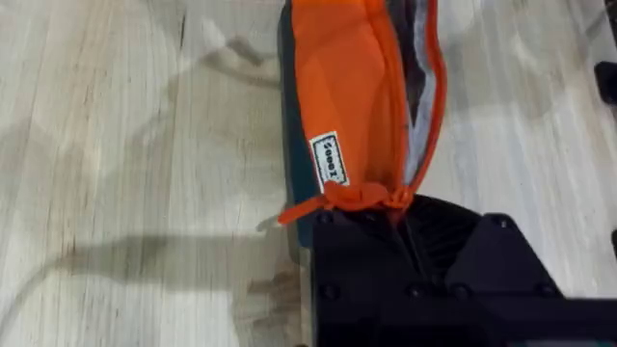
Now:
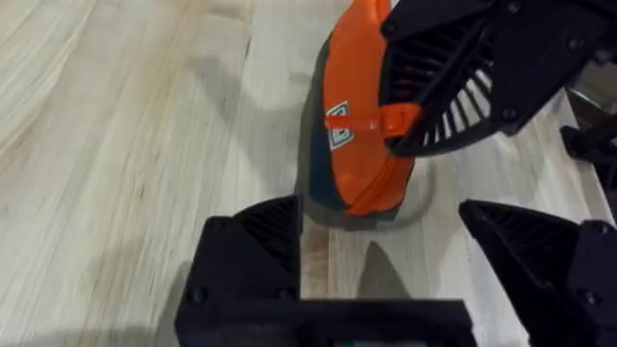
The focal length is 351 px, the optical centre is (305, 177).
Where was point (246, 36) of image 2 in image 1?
[179, 14]
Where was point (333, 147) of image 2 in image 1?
moved
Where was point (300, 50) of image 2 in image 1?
[251, 21]
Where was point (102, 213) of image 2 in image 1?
[31, 282]
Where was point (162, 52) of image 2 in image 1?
[74, 59]
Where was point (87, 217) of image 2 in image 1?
[13, 289]
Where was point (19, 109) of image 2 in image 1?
out of view
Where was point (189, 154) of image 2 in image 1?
[124, 190]
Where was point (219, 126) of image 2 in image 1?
[157, 147]
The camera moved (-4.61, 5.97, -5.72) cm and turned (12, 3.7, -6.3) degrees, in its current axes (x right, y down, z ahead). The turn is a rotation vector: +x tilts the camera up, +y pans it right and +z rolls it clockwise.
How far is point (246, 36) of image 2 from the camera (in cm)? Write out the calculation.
In image 1: (179, 14)
Lens distortion: small
Without the rotation = (179, 14) rotated by (-12, -3.7, 6.3) degrees = (177, 81)
Shift in x = 177 - 246 = -69 px
Pixels from centre = 177 - 305 = -128 px
Depth = (focal length * move right - pixels from centre * move ahead) / shift = (351 * (-4.61) - (-128) * (-5.72)) / (-69) = (-1618.11 - 732.16) / (-69) = -2350.27 / (-69) = 34.1 cm
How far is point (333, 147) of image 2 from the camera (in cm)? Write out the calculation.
In image 1: it moved, so can't triangulate
Estimated depth ~ 26.2 cm
